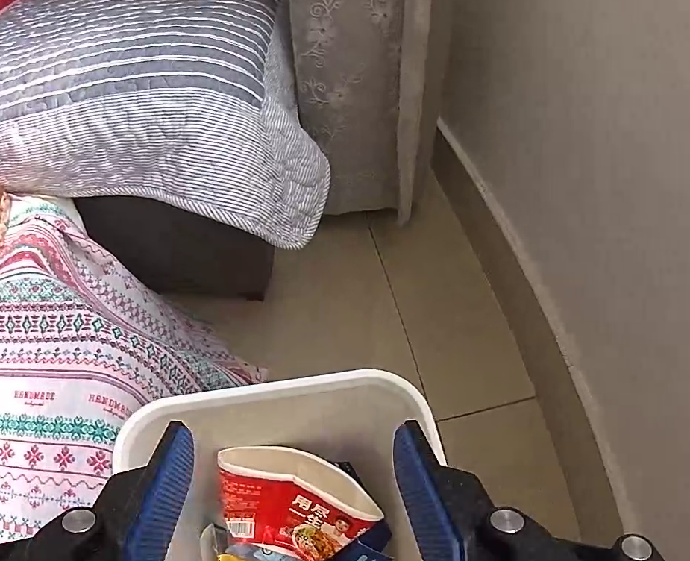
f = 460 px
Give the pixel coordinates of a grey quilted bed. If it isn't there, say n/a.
(x=148, y=79)
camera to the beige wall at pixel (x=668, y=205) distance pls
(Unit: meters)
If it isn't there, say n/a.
~0.362 m
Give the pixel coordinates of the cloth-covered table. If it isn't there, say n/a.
(x=13, y=368)
